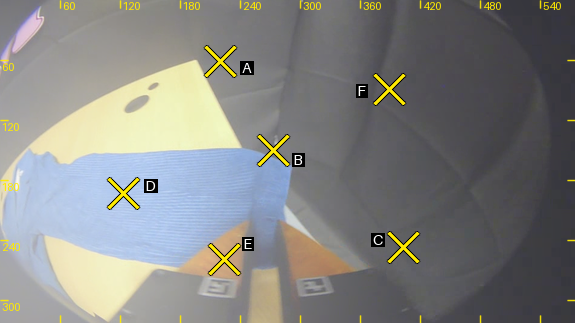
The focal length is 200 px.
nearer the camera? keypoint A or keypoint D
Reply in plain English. Keypoint D is in front.
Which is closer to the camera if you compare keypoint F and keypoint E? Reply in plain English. Keypoint E, it seems.
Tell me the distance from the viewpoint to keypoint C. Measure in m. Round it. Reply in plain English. Estimated at 0.52 metres.
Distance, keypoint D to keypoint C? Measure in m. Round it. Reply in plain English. The distance is about 0.75 metres.
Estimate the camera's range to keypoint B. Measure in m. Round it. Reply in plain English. Roughly 0.86 metres from the viewpoint.
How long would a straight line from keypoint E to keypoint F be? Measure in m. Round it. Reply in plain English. 0.45 metres
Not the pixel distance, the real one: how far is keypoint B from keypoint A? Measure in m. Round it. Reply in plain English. It's about 0.52 metres.
